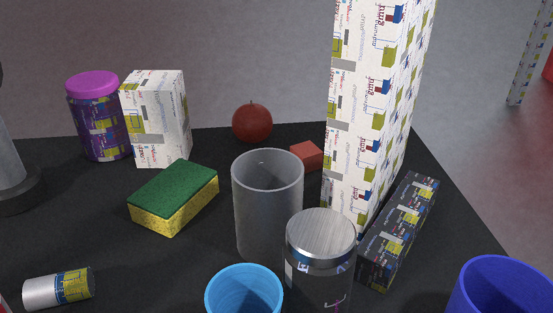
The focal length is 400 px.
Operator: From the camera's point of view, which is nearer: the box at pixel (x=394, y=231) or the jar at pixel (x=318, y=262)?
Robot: It's the jar.
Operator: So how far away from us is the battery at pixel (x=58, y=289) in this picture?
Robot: Somewhere near 40.9 cm.
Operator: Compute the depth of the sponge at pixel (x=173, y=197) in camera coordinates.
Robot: 51.1 cm or so.
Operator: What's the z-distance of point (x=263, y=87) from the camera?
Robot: Roughly 241.7 cm.
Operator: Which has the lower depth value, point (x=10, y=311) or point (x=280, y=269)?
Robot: The nearer one is point (x=10, y=311).
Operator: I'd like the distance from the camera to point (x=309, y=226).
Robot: Depth: 35.2 cm.
